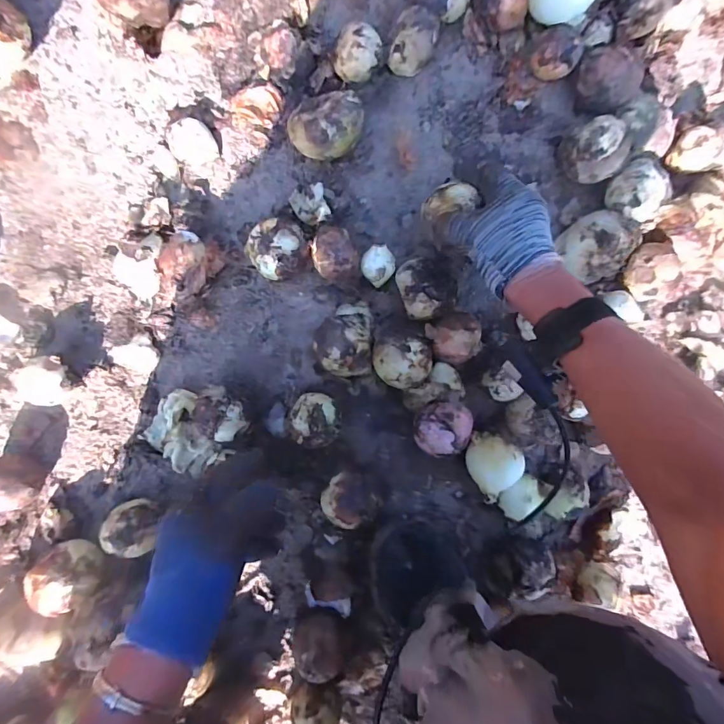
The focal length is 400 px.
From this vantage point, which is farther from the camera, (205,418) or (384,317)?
(384,317)

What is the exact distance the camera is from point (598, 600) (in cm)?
46.1

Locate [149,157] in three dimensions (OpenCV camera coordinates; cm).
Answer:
(-22.7, -21.8, 43.0)

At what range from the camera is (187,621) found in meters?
0.278

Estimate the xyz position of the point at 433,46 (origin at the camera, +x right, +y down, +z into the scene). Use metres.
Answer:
(0.075, -0.333, 0.425)

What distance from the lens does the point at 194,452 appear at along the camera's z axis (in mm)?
441

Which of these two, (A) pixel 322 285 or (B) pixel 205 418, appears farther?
(A) pixel 322 285

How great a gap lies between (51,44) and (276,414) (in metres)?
0.442

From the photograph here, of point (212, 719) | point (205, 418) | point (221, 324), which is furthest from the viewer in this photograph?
point (221, 324)

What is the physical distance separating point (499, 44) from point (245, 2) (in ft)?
0.943

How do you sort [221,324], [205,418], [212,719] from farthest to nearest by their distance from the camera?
1. [221,324]
2. [205,418]
3. [212,719]

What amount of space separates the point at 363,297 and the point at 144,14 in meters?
0.345

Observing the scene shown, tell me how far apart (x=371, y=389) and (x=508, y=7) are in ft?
1.440

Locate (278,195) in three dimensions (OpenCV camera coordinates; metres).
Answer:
(-0.093, -0.186, 0.451)

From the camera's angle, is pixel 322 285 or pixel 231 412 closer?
pixel 231 412

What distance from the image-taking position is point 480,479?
45.0 centimetres

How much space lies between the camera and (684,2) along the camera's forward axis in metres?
0.454

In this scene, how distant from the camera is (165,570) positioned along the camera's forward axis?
0.939 ft

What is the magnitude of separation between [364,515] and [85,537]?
0.292m

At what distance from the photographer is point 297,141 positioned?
0.420 m

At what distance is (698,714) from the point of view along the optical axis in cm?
13.6

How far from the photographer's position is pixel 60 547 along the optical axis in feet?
1.288

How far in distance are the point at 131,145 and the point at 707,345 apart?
2.306ft
